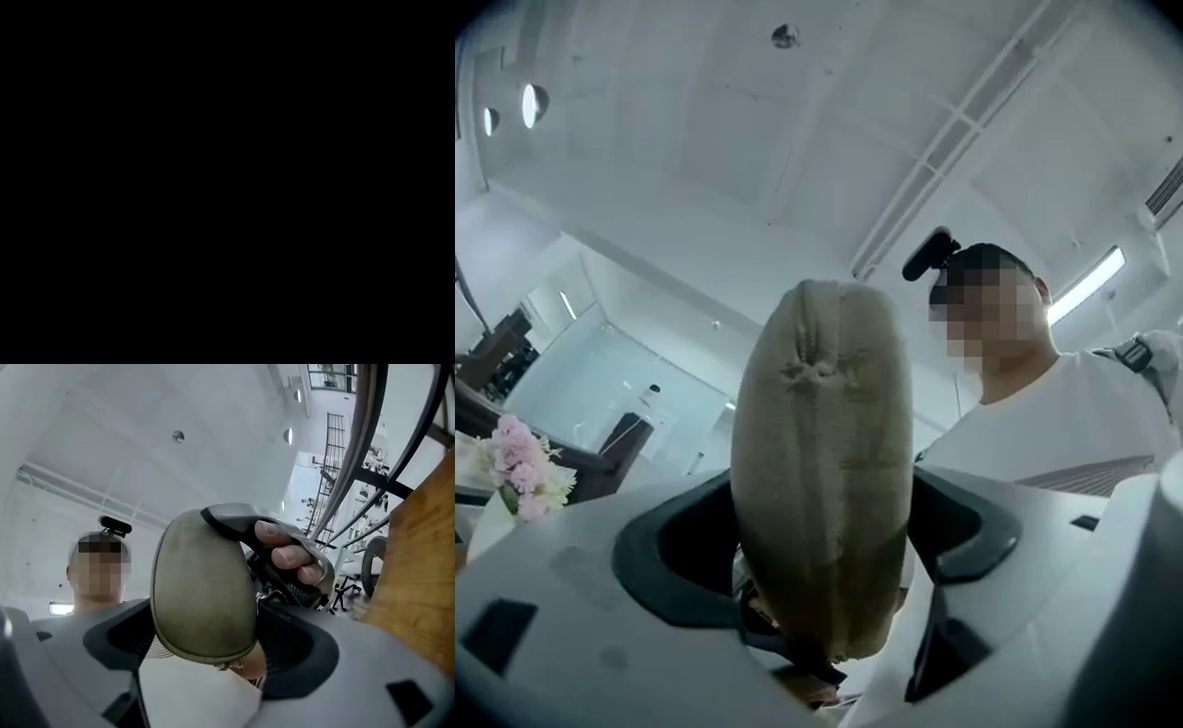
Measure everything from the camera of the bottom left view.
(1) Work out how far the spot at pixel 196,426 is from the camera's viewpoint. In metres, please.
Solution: 2.221 metres
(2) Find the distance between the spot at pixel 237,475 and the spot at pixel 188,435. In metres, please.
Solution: 2.107 metres
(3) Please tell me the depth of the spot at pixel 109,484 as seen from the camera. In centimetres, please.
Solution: 141.7 centimetres
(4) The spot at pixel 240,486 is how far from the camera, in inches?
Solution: 168.7 inches
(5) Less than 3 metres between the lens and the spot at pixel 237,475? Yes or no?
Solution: No
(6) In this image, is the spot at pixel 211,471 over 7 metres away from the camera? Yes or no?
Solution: No
